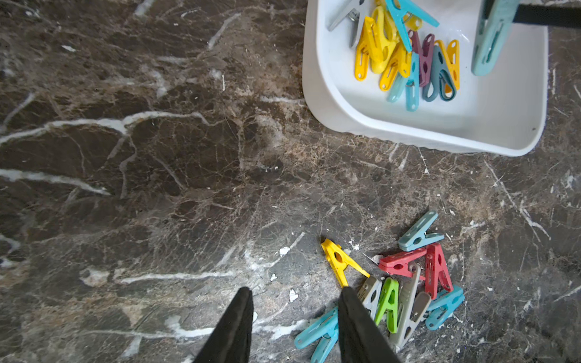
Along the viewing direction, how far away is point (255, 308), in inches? around 7.5 inches
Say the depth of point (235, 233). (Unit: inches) around 7.3 inches
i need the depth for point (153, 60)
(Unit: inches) around 6.6 inches
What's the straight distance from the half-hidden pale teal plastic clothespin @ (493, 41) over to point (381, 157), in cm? around 11.7 centimeters
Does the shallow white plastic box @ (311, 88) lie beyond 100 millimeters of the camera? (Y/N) Y
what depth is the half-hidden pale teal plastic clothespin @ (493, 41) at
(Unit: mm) around 159 millimeters
